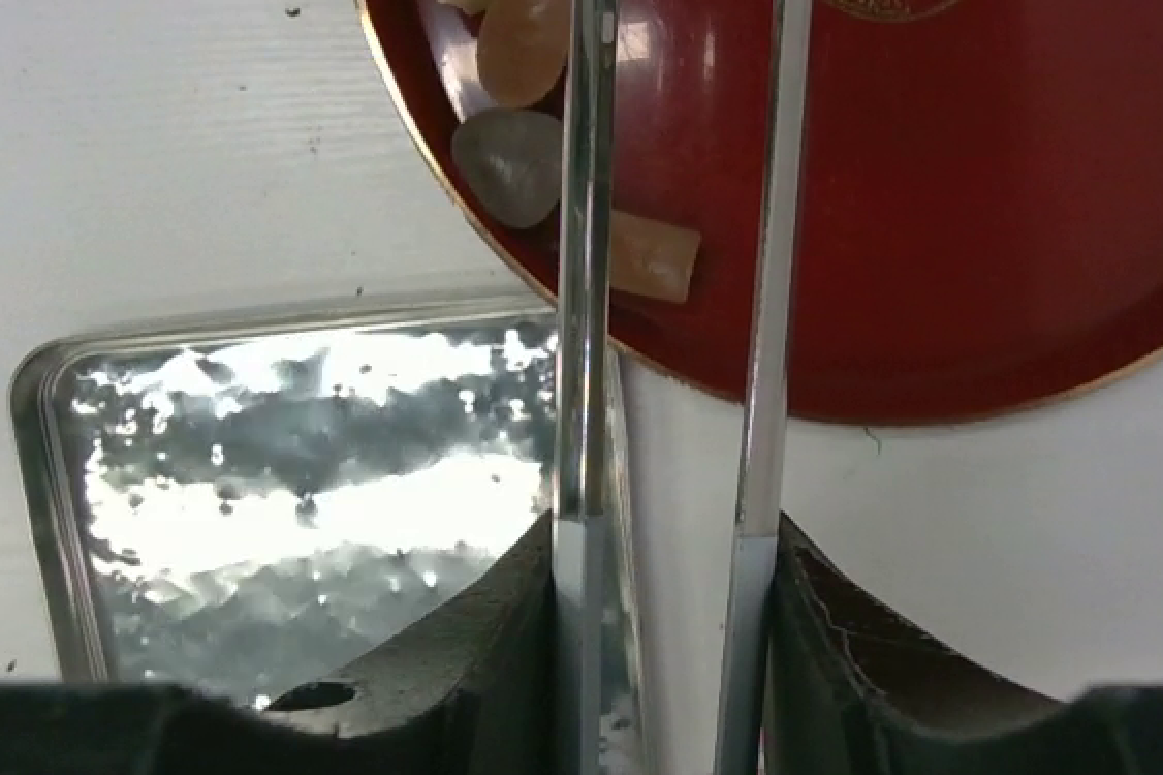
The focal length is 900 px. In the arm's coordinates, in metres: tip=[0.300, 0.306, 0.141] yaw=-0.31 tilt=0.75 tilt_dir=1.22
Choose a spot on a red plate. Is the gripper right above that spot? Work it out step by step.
Red plate: pixel (1112, 91)
Where the gripper would land: (654, 421)
Offset right in the image ≈ 0.137 m
Offset up in the image ≈ 0.098 m
Image right, in the arm's axes = (cos(yaw), sin(yaw)) = (cos(-0.31), sin(-0.31)) = (0.952, -0.305)
Image up, in the arm's axes = (-sin(yaw), cos(yaw)) = (0.305, 0.952)
Move = offset right × image right + offset up × image up = 0.137 × (0.952, -0.305) + 0.098 × (0.305, 0.952) = (0.160, 0.052) m
Target = tip + move = (0.300, 0.306) + (0.160, 0.052) = (0.460, 0.358) m
Length of the move = √(0.160² + 0.052²) = 0.168 m
Lined up (within 0.02 m)? 0.168 ≥ 0.02, so no
